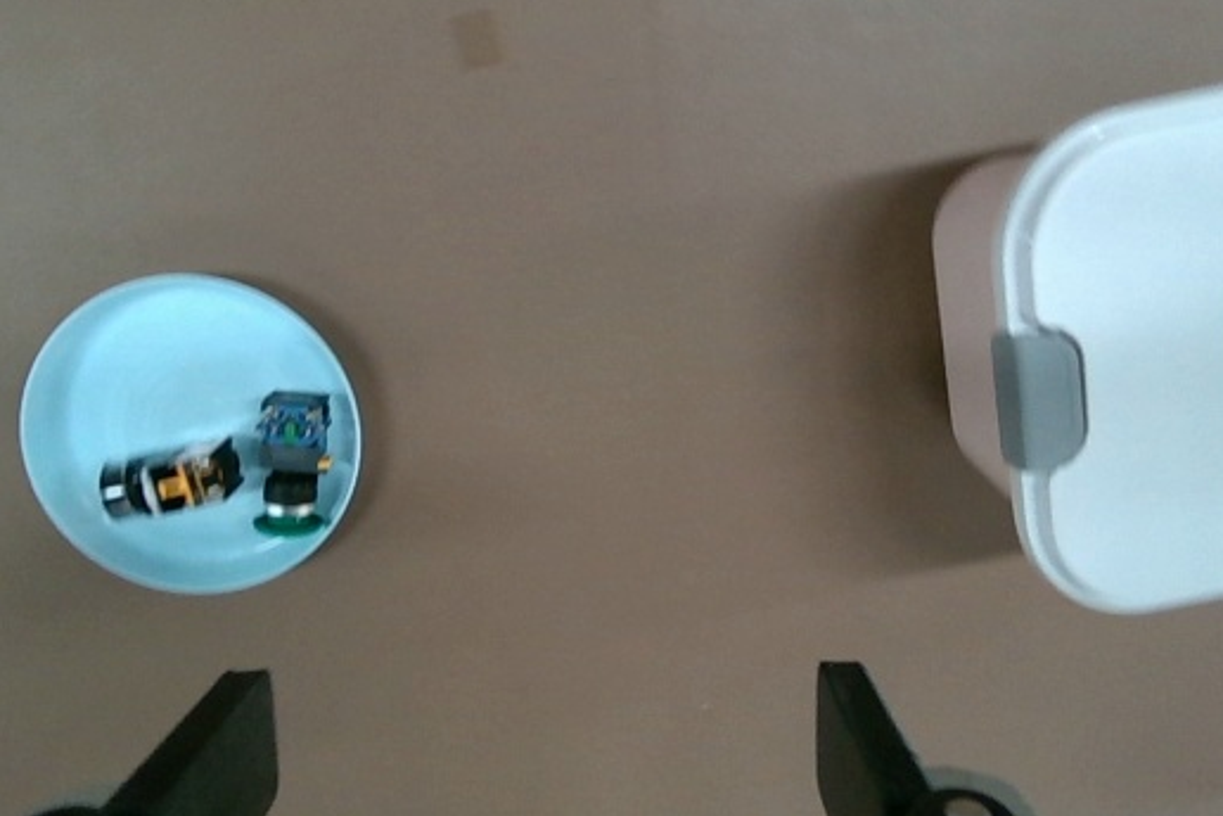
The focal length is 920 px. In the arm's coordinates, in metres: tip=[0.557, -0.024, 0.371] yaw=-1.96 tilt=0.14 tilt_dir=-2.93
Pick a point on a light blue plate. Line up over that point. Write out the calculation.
Light blue plate: at (167, 361)
Spot straight below the gripper: (539, 312)
Offset right in the picture ~ -0.212 m
Offset up in the picture ~ -0.021 m
Picture right, in the arm's axes = (cos(yaw), sin(yaw)) = (cos(-1.96), sin(-1.96)) = (-0.379, -0.925)
Picture up, in the arm's axes = (-sin(yaw), cos(yaw)) = (0.925, -0.379)
Move = offset right * picture right + offset up * picture up = -0.212 * (-0.379, -0.925) + (-0.021) * (0.925, -0.379) = (0.061, 0.204) m
New position = tip + move = (0.557, -0.024) + (0.061, 0.204) = (0.618, 0.180) m
Distance to move = sqrt(0.061**2 + 0.204**2) = 0.213 m
Lined up before moving (within 0.02 m)? 0.213 >= 0.02, so no
